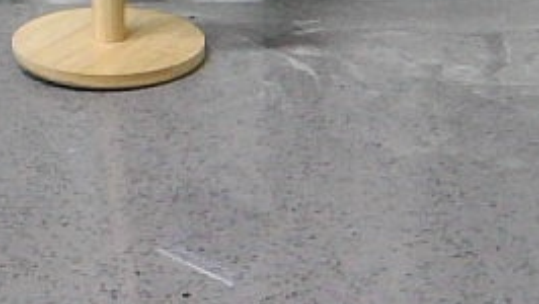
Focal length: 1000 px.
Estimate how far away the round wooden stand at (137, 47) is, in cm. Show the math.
Actual span ≈ 12.4 cm
Edges: (13, 47), (205, 47)
Apparent span = 205 - 13 = 192 px
Distance from the camera = focal length · actual span / apparent span = 1000 · 12.4 / 192 = 64.6 cm
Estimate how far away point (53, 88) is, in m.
0.620
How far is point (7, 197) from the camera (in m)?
0.487
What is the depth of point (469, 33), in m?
0.699
